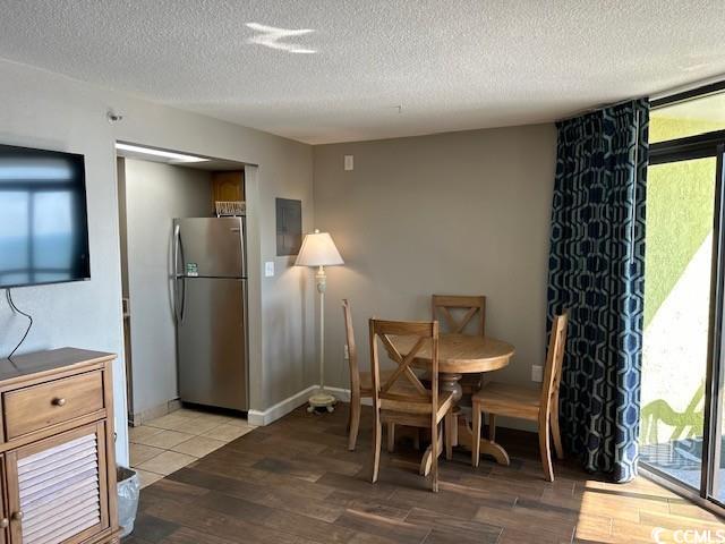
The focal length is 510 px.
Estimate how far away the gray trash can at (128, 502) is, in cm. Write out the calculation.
Endpoints: (124, 466), (126, 537)
Real span ≈ 36.4 cm
Span in pixels = √((126 − 124)² + (537 − 466)²) = 71 px
Distance = focal length × real span ÷ span in pixels = 510 × 36.4 ÷ 71 = 261.5 cm
